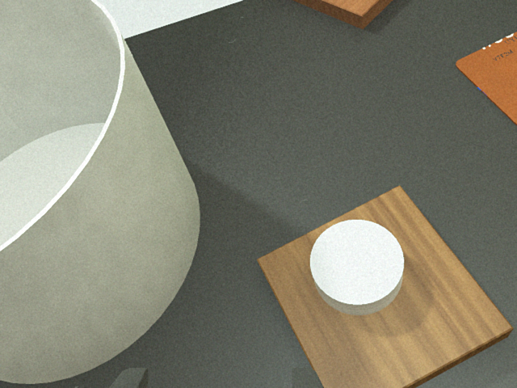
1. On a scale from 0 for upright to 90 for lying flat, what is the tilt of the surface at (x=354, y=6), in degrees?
About 89 degrees
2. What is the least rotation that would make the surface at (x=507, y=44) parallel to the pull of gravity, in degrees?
About 90 degrees
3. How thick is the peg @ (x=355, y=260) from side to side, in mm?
About 31 mm
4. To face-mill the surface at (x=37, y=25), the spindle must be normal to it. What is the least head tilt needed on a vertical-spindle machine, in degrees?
About 88 degrees
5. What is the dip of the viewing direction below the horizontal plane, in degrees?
About 56 degrees
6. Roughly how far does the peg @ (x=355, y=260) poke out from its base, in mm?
About 11 mm
